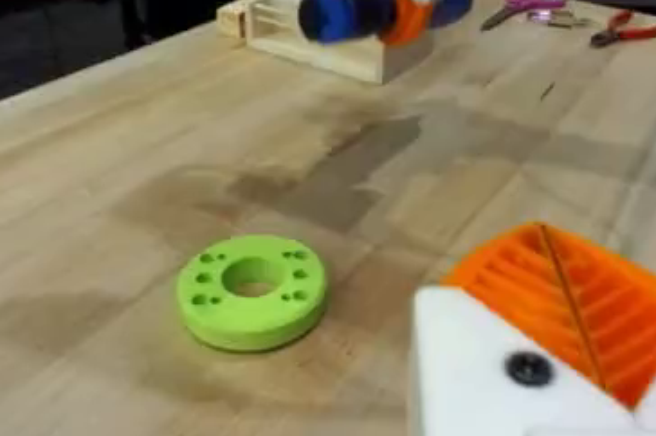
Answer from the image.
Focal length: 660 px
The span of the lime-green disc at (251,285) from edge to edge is 8 centimeters.
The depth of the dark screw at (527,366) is 11 centimeters.
